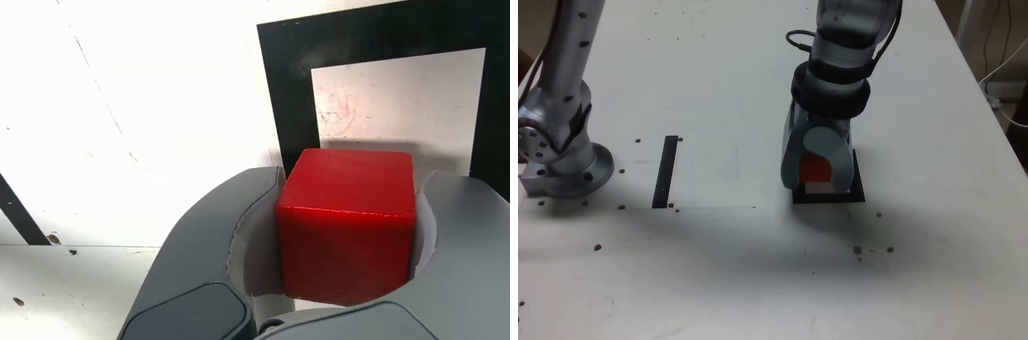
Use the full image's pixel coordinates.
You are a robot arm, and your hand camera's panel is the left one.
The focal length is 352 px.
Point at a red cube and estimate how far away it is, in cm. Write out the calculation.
Position in the image: (345, 222)
Edge pixels: (277, 227), (415, 227)
Size in the image = 415 - 277 = 138 px
Physical size ~ 4.0 cm
Depth = focal length * physical size / size in the image = 352 * 4.0 / 138 = 10.2 cm
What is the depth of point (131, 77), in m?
0.152
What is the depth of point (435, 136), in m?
0.140
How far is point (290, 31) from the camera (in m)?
0.129
